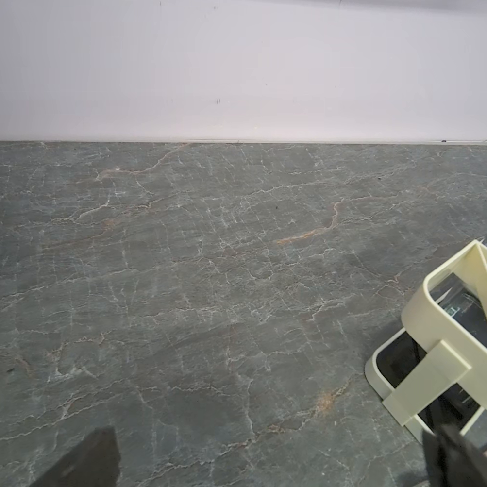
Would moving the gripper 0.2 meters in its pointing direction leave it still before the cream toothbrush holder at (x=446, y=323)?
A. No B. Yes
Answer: A. No
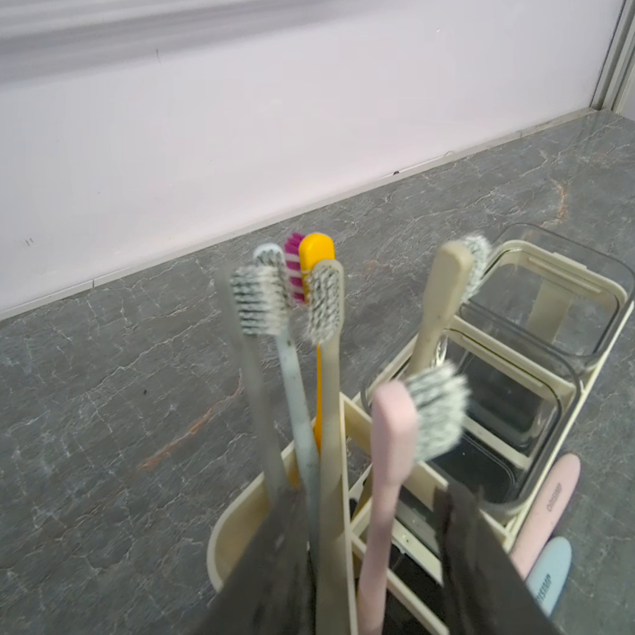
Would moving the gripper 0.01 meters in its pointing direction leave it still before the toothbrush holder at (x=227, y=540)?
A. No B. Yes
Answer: B. Yes
